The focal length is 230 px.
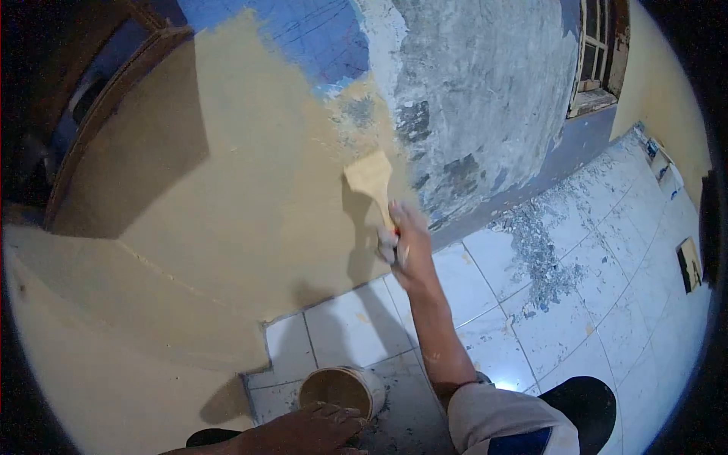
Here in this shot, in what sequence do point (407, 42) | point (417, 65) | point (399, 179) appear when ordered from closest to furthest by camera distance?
1. point (407, 42)
2. point (417, 65)
3. point (399, 179)

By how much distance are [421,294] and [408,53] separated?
341 millimetres

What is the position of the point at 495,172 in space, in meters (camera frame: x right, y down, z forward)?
(0.359, -0.153, 0.538)

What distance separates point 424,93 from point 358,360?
68.8 cm

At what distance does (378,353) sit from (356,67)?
684 millimetres

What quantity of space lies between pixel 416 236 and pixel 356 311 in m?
0.489

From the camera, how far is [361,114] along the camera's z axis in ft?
1.045

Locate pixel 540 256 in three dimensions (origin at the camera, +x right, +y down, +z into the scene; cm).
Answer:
(61.0, 9.1, 61.8)

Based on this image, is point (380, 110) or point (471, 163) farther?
point (471, 163)

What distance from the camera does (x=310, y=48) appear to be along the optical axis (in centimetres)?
21.6

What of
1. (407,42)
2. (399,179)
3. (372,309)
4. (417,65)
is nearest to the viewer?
(407,42)

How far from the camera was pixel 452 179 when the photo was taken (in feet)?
1.645

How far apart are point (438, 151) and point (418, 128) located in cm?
8.0

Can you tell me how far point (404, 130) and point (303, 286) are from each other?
0.518 meters

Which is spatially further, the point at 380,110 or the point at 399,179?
the point at 399,179

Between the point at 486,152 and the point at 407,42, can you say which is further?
the point at 486,152

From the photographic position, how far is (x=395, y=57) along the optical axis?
0.843 feet

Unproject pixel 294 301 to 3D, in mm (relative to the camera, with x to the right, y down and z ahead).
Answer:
(-219, 234, 718)

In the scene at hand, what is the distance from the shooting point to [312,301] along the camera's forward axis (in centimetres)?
74.5

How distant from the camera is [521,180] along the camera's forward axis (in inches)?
24.09

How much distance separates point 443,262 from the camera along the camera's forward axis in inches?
28.79

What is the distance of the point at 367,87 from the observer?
0.939 feet

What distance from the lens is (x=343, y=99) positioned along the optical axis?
290mm
